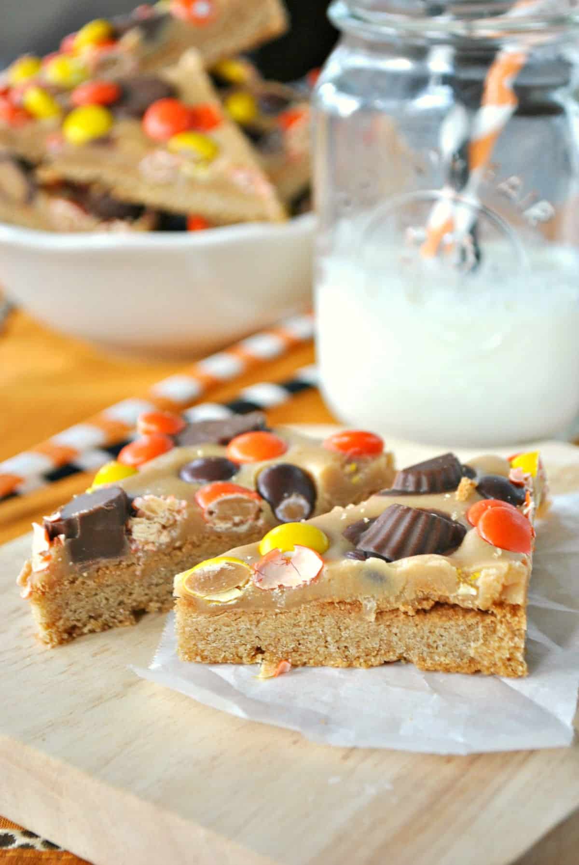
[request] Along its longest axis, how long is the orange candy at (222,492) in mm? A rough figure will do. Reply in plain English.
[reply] Roughly 12 millimetres at its longest.
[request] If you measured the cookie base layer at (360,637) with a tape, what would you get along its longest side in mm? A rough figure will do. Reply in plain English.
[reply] Estimated 66 millimetres.
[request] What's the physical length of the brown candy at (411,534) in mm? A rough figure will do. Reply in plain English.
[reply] Around 20 millimetres, longest side.
